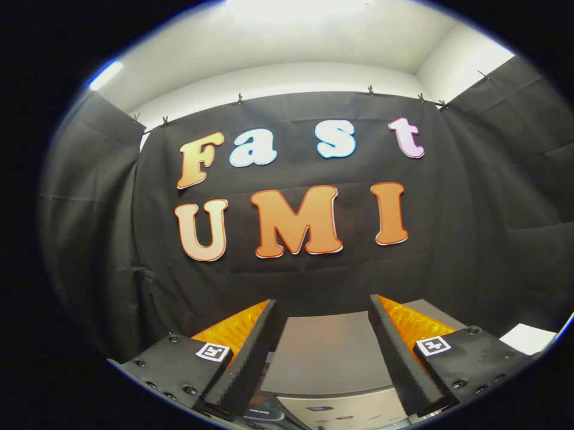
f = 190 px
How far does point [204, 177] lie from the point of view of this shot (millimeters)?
I'd say 905 mm.
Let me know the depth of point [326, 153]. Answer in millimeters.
841 mm.
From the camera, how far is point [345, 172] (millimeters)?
Estimated at 818 mm.
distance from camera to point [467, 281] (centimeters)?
It's about 64.4 cm away.
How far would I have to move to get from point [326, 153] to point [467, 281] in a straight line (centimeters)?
Roughly 113.6 cm.
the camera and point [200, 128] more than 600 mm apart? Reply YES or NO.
YES
